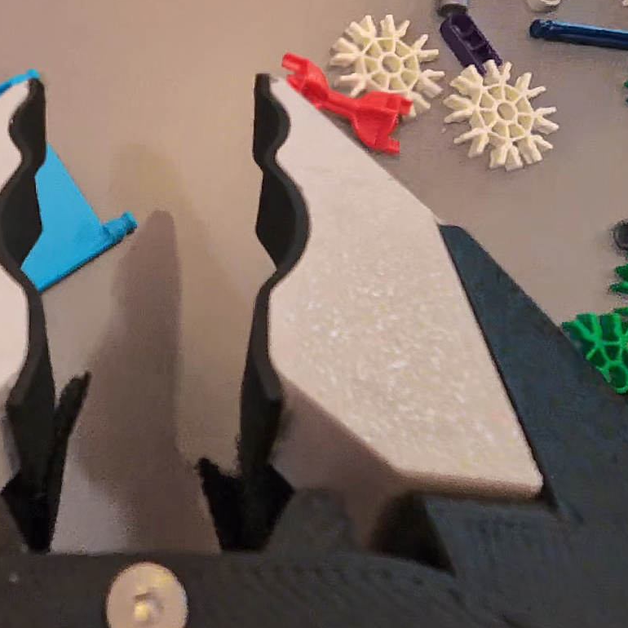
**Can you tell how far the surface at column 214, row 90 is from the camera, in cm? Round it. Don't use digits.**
twenty centimetres

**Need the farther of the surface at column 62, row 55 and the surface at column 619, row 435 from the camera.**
the surface at column 62, row 55

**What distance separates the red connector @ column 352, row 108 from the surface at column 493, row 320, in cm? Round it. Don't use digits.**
thirteen centimetres

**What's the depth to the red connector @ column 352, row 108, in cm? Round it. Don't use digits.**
twenty centimetres

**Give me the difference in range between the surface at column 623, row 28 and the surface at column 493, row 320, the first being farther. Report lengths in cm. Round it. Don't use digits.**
seventeen centimetres

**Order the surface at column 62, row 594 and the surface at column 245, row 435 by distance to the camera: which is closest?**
the surface at column 62, row 594

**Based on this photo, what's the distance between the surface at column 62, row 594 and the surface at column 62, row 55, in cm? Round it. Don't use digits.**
seventeen centimetres

